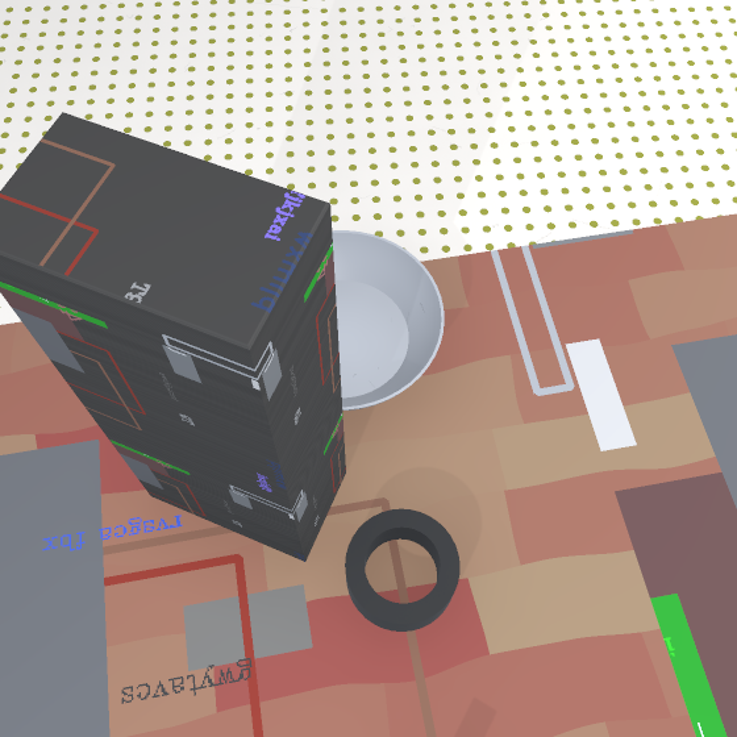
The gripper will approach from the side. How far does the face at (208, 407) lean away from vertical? Approximately 0 deg.
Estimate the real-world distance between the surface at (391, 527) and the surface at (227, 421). Approximately 13.5 cm.
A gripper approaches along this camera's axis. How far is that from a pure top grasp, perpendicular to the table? Approximately 27 deg.
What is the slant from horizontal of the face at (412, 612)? Approximately 0 deg.
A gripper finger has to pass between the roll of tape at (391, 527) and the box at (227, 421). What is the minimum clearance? Approximately 1.7 cm.
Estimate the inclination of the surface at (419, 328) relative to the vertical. Approximately 40 deg.
